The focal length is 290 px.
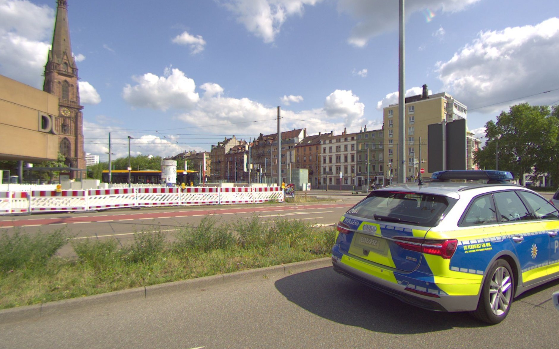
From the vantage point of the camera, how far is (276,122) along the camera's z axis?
75.6 feet

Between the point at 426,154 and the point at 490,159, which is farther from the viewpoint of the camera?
the point at 490,159

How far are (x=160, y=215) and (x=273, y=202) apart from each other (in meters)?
7.78

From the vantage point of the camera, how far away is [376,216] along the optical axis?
3272mm

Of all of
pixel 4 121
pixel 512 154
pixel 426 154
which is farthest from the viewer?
pixel 512 154

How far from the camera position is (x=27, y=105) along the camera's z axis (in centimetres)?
2021

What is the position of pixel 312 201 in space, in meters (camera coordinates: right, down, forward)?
(2.16, 1.73, 19.06)

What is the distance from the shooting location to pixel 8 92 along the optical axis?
61.5 feet

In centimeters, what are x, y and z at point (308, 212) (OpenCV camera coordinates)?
(128, 165, 1308)

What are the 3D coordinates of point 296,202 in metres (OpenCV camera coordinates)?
(1.09, 1.69, 18.58)

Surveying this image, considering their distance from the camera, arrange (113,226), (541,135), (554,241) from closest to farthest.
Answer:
(554,241) → (113,226) → (541,135)

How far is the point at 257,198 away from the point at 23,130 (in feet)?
54.0

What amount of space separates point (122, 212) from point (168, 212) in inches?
77.3

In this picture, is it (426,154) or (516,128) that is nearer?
(426,154)

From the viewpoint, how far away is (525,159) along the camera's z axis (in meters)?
66.5

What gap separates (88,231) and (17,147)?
1643cm

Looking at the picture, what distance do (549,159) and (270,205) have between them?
80.4 meters

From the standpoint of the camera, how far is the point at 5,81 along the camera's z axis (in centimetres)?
1858

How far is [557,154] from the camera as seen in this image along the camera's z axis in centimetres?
6599

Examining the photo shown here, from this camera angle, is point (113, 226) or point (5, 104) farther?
point (5, 104)

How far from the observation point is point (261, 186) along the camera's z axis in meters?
18.4

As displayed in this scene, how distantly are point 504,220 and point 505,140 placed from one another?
285 ft

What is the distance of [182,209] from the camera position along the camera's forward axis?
557 inches
